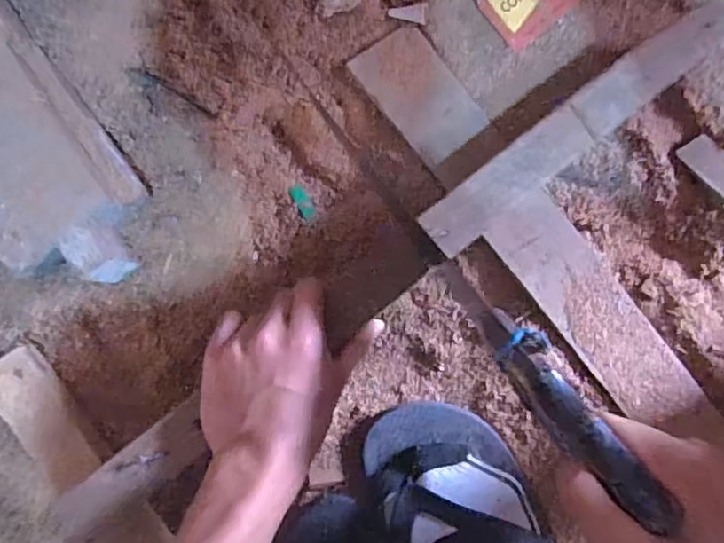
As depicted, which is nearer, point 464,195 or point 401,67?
point 464,195

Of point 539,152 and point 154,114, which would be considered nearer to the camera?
point 539,152

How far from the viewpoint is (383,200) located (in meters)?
0.49

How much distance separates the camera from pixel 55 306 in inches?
18.89

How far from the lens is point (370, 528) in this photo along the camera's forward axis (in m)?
0.45

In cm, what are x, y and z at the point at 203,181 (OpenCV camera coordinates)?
(-12.3, -7.1, 48.4)

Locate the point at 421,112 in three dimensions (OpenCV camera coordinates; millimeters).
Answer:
(47, -126, 474)

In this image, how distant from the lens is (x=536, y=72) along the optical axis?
0.48m

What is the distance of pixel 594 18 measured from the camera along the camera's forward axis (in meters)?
0.48

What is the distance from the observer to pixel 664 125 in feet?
1.55

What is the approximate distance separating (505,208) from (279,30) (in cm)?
23.4

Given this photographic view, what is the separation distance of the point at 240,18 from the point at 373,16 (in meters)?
0.11

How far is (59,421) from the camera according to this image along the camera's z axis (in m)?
0.48

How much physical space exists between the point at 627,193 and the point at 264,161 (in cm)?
29.5

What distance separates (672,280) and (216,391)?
354 millimetres

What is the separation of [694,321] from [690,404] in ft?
0.21

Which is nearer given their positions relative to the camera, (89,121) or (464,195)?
(464,195)

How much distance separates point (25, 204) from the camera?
44.6cm

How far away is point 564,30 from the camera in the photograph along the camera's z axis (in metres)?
0.48

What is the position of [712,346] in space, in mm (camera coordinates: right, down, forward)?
(274, 58, 451)

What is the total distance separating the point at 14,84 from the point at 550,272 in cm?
42.2
